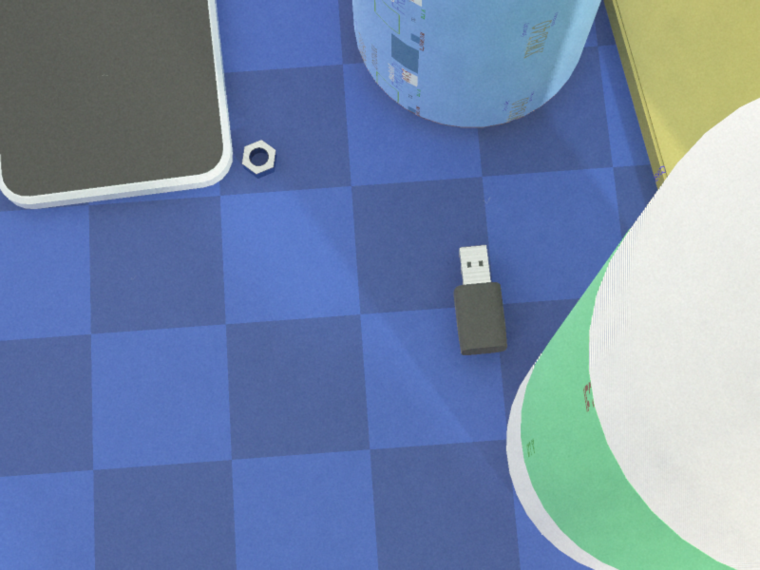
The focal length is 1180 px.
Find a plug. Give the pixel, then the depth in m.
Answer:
[479, 305], 0.348 m

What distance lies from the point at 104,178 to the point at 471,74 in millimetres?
118

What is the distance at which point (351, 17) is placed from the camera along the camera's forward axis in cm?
38.2

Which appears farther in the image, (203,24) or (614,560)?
(203,24)

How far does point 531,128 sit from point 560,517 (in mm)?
134

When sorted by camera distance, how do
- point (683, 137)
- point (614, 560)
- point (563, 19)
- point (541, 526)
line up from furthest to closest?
point (683, 137), point (541, 526), point (563, 19), point (614, 560)

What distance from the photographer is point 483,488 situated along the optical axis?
34.7cm

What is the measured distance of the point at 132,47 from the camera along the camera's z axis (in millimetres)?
372

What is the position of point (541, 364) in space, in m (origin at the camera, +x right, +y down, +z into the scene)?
(0.039, 0.019, 0.288)

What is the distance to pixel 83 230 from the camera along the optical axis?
0.367m

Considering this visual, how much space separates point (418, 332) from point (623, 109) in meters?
0.097

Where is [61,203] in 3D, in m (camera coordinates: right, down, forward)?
(-0.099, -0.025, 0.365)

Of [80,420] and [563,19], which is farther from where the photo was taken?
[80,420]

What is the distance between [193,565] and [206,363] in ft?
0.195

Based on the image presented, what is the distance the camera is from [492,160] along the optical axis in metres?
0.371

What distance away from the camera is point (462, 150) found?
1.219 ft

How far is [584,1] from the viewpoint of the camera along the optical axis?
0.307m

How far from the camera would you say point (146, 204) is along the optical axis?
36.9 cm
